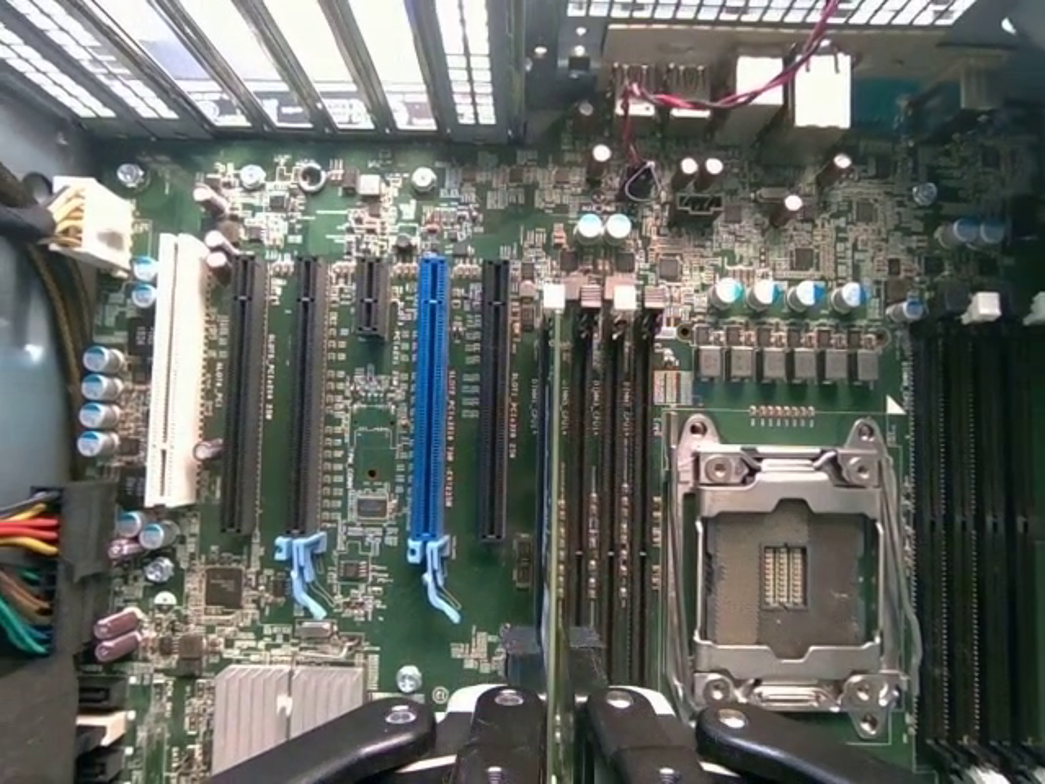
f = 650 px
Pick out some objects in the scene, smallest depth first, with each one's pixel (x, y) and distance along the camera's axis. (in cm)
silver cylindrical capacitor: [121, 647]; 20.1 cm
blue PCIe slot: [426, 543]; 20.1 cm
silver cylindrical capacitor: [155, 534]; 20.2 cm
white PCI slot: [182, 270]; 20.2 cm
silver cylindrical capacitor: [92, 443]; 20.3 cm
black PCIe slot: [244, 383]; 20.3 cm
silver cylindrical capacitor: [128, 619]; 20.3 cm
silver cylindrical capacitor: [95, 415]; 20.4 cm
silver cylindrical capacitor: [95, 387]; 20.4 cm
black PCIe slot: [307, 369]; 20.4 cm
silver cylindrical capacitor: [97, 358]; 20.5 cm
silver cylindrical capacitor: [208, 198]; 20.5 cm
silver cylindrical capacitor: [600, 157]; 20.6 cm
silver cylindrical capacitor: [159, 570]; 20.7 cm
silver cylindrical capacitor: [804, 296]; 20.8 cm
silver cylindrical capacitor: [846, 298]; 20.8 cm
silver cylindrical capacitor: [618, 227]; 20.8 cm
silver cylindrical capacitor: [761, 296]; 20.8 cm
black PCIe slot: [495, 350]; 20.9 cm
silver cylindrical capacitor: [588, 229]; 20.9 cm

